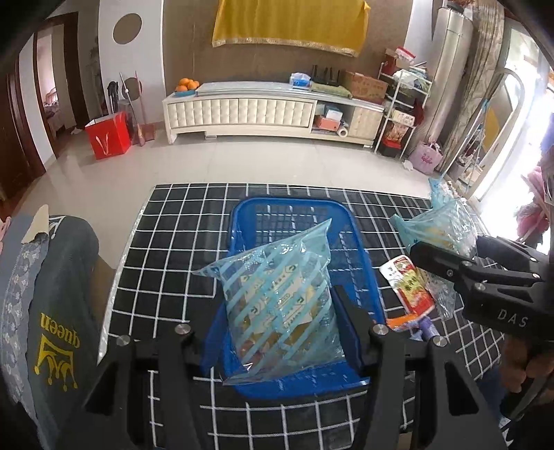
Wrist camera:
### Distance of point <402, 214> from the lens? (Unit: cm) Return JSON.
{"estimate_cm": 51.5}

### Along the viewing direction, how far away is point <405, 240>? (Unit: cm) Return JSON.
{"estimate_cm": 13.1}

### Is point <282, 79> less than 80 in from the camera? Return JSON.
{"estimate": true}

